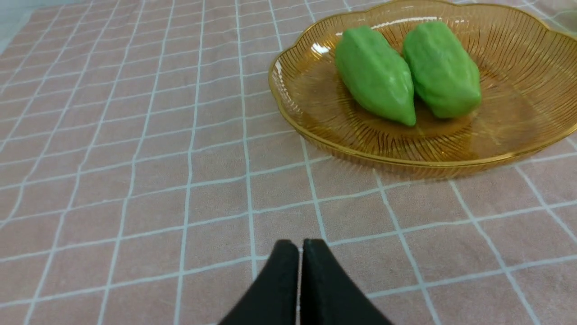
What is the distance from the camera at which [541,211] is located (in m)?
0.250

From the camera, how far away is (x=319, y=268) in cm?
9.6

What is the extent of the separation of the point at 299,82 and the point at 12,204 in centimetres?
25.3

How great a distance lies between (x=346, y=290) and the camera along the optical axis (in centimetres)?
8.7

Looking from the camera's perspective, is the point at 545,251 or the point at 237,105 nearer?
the point at 545,251

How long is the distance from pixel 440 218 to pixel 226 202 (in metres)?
0.144

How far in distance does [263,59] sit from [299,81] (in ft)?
0.280

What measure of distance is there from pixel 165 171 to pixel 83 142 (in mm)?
102

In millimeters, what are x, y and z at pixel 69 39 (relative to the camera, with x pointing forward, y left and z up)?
(546, 295, 171)

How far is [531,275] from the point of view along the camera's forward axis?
221 millimetres

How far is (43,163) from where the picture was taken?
14.03 inches

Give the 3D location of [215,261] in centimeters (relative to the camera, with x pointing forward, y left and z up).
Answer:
(25.6, 4.7, -5.9)

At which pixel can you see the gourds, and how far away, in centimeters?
(375, 75), 30.5 centimeters

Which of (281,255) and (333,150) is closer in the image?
(281,255)

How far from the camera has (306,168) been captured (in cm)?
30.3

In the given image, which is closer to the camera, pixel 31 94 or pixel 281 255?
pixel 281 255

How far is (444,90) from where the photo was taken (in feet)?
0.933

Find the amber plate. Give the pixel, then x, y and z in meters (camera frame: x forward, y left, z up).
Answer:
[315, 103], at (0.351, -0.021, 0.055)

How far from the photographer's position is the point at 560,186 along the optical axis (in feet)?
0.857
